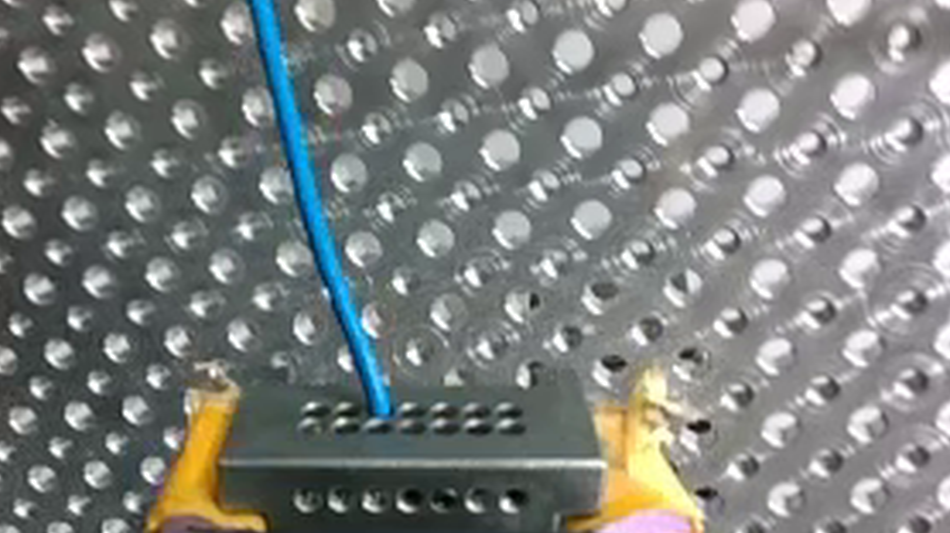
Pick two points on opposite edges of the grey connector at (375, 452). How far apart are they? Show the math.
Actual size ≈ 4.3 cm
Endpoints: (220, 452), (603, 452)
Size in pixels = 603 − 220 = 383 px
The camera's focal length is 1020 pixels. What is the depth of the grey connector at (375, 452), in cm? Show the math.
Distance = focal length × actual size / size in pixels = 1020 × 4.3 / 383 = 11.5 cm
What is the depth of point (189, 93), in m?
0.268
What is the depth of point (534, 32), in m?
0.241
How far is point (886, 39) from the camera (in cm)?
22.5
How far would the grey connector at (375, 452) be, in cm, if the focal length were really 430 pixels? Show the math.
Distance = focal length × actual size / size in pixels = 430 × 4.3 / 383 = 4.8 cm
